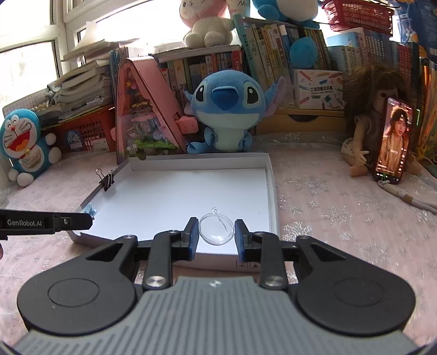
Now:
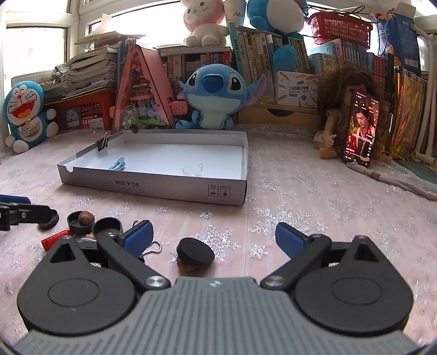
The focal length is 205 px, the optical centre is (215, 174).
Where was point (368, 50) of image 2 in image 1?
[391, 38]
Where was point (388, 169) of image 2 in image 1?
[418, 183]
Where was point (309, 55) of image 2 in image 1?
[328, 46]
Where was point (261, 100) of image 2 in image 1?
[281, 105]
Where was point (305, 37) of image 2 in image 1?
[321, 24]
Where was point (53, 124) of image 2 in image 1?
[55, 149]
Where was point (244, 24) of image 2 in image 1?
[250, 14]
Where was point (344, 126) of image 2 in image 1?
[374, 135]
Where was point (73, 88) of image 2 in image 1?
[68, 109]
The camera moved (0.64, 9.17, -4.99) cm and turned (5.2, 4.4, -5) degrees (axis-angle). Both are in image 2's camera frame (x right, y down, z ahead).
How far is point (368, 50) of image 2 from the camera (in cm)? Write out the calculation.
Match in image 1: (391, 38)
Lens distortion: too large to triangulate
Depth ~ 42.0 cm
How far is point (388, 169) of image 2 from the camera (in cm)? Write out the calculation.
Match in image 1: (418, 183)
Lens distortion: too large to triangulate
Depth ~ 33.4 cm
